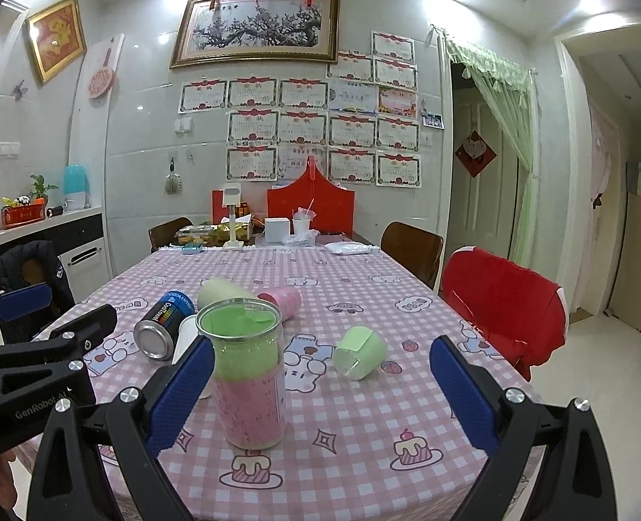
From this vantage point, how far off is point (234, 327), in centimeters? Just the number.
20.8
Say which is nearer to the lens: point (256, 179) or the small green cup at (360, 352).
small green cup at (360, 352)
From point (212, 94), how far is the small green cup at (360, 352), in centimeters? Just the number.
153.8
Checking: how far is point (172, 59) from my camera right now, in centimeters? Just the number.
111.5
